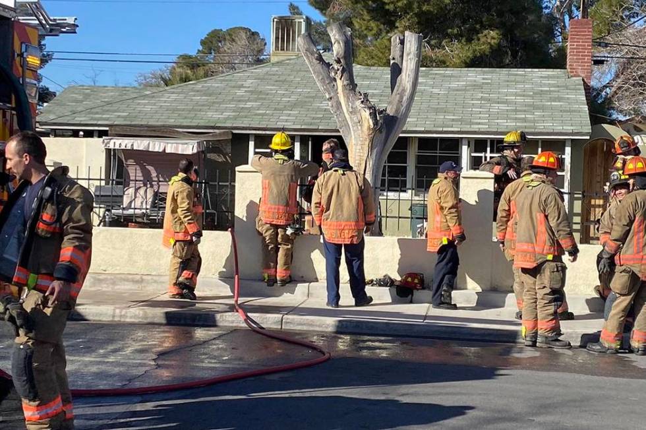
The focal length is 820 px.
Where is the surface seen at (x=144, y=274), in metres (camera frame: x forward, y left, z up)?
(11.52, 2.51, -0.84)

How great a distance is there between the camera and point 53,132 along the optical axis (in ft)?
65.6

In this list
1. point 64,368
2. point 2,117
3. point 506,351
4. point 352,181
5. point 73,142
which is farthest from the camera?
point 73,142

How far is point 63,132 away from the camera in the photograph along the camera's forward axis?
19.9m

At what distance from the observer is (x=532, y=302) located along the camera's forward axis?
27.8 feet

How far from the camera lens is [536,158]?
341 inches

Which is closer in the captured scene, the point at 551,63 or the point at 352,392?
the point at 352,392

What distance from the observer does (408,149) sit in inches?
743

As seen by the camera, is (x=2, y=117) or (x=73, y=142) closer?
(x=2, y=117)

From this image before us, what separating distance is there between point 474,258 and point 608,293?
1833 mm

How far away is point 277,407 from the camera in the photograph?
571 centimetres

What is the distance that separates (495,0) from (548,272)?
20.0 metres

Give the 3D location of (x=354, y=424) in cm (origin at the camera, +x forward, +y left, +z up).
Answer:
(532, -21, -136)

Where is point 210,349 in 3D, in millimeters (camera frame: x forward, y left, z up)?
(7703, 1054, -1258)

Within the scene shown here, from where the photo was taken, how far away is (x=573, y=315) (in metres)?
9.87

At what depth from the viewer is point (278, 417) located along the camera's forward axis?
546 centimetres

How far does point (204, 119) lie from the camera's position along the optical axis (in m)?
19.0

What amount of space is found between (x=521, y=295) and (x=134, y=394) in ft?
16.4

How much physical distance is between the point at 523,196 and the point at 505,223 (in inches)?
41.3

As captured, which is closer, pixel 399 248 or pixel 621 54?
pixel 399 248

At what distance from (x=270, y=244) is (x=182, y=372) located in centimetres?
427

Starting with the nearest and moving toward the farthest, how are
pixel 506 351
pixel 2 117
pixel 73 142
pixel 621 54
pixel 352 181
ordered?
pixel 2 117 < pixel 506 351 < pixel 352 181 < pixel 73 142 < pixel 621 54

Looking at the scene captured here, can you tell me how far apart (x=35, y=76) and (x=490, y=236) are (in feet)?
21.3
